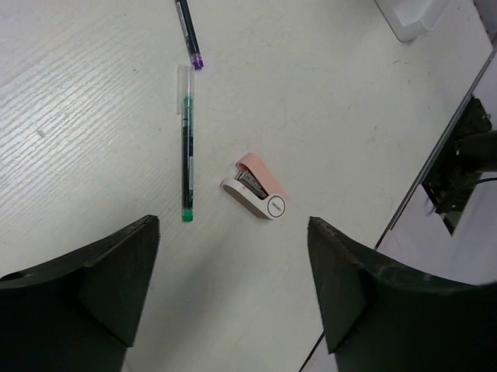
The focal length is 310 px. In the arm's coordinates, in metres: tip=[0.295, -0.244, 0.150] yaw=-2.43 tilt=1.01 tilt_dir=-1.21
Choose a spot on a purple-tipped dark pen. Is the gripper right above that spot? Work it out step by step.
Purple-tipped dark pen: pixel (197, 63)
Spot straight below the gripper: (163, 212)
Error right in the image: about 0.026 m
Error up in the image: about 0.135 m
Image right, in the arm's axes = (cos(yaw), sin(yaw)) = (cos(-2.43), sin(-2.43)) = (-0.757, -0.653)
Image up, in the arm's axes = (-sin(yaw), cos(yaw)) = (0.653, -0.757)
Move = error right * image right + error up * image up = 0.026 * (-0.757, -0.653) + 0.135 * (0.653, -0.757) = (0.068, -0.119) m
New position = tip + move = (0.295, -0.244) + (0.068, -0.119) = (0.363, -0.363) m
Length of the move = sqrt(0.068^2 + (-0.119)^2) = 0.137 m
Lined up (within 0.02 m)? 0.137 >= 0.02, so no
